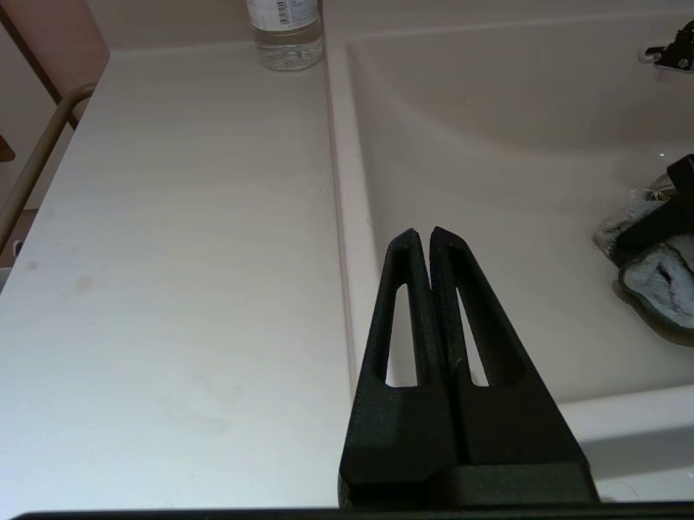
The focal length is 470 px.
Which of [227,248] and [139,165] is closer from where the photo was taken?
[227,248]

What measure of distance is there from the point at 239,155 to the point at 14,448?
0.825 feet

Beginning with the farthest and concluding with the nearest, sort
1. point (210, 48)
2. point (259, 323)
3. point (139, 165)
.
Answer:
point (210, 48)
point (139, 165)
point (259, 323)

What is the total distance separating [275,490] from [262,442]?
27 millimetres

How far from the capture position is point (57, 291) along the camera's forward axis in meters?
0.34

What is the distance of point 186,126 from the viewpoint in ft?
1.42

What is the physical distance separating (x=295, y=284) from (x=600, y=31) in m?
0.34

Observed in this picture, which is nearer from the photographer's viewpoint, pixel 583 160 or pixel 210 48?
pixel 583 160

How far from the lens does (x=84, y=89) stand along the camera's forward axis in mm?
527

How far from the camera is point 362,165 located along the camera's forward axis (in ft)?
0.93

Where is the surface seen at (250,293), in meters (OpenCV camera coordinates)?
(-0.064, 0.023, 0.320)

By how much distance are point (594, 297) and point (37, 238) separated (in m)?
0.43

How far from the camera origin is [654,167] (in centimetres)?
43.4

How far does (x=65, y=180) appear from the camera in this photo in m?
0.40

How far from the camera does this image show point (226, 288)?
32.4cm

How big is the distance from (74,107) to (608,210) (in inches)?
21.84

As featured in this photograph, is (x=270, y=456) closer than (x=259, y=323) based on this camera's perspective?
Yes

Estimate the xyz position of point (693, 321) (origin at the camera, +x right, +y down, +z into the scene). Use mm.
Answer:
(237, 42, 299)

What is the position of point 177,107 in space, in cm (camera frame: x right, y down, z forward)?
(-15.6, -14.2, 45.0)

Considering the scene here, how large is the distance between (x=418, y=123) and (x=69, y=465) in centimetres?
35.8

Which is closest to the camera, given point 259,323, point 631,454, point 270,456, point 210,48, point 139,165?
point 631,454

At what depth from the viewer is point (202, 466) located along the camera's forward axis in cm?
25.4

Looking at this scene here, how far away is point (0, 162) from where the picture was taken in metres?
0.64
